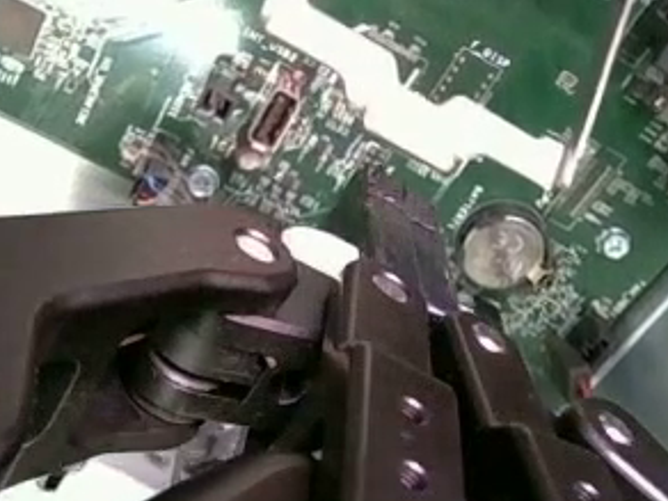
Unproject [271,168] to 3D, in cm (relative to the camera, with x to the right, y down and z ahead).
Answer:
(-1.5, -1.9, 21.4)

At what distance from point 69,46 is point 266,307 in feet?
0.368

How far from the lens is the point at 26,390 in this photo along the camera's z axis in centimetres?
7.6

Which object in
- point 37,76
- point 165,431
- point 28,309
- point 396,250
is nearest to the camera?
point 28,309

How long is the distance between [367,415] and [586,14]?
0.135m

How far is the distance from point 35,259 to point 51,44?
121 millimetres

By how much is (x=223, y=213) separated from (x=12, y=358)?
0.156 feet

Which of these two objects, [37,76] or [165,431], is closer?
[165,431]

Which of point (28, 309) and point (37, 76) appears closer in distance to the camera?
point (28, 309)

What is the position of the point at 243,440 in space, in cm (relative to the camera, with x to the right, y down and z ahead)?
(-1.2, 2.5, 11.8)

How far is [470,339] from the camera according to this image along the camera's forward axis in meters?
0.129

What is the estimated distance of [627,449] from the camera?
0.118 meters

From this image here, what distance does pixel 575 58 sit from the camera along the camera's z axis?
201 mm

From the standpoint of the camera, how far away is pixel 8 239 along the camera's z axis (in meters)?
0.093

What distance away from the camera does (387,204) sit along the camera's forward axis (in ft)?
0.518

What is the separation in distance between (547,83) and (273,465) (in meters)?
0.141

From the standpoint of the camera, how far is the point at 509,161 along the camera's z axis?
159 mm

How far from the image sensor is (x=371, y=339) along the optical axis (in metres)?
0.111

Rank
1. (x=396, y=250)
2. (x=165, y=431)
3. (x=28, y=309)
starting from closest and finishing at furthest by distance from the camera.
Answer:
(x=28, y=309)
(x=165, y=431)
(x=396, y=250)

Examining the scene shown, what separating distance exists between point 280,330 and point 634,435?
2.01 inches

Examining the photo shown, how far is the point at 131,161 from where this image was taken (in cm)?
21.3

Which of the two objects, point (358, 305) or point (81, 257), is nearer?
point (81, 257)

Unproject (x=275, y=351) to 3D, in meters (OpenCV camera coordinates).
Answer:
(-0.007, 0.013, 0.114)
